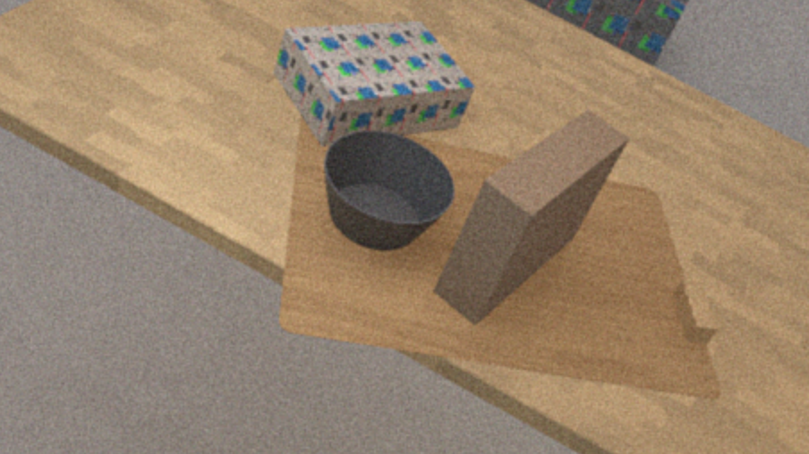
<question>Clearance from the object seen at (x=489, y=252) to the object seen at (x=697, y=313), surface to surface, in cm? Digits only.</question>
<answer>14.6</answer>
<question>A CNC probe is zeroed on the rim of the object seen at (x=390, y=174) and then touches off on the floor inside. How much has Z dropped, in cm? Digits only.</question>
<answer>6.8</answer>
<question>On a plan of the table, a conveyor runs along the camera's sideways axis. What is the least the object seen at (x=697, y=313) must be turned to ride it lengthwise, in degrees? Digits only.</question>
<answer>90</answer>
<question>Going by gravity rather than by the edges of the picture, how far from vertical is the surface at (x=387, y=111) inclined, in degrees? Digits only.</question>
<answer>0</answer>
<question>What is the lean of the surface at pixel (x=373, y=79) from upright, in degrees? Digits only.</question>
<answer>90</answer>
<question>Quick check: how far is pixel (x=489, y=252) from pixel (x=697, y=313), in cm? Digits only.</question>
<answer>31.4</answer>
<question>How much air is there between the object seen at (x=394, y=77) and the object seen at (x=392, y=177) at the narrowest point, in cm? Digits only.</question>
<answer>5.1</answer>
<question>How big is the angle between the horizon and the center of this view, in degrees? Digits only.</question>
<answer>42</answer>
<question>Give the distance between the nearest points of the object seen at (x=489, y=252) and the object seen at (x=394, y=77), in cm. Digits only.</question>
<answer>17.4</answer>
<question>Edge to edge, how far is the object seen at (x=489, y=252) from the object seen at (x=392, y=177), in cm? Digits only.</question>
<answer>4.2</answer>
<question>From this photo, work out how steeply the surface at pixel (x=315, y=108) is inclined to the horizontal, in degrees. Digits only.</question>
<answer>90</answer>
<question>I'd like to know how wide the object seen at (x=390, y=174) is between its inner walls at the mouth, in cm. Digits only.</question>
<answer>15.4</answer>
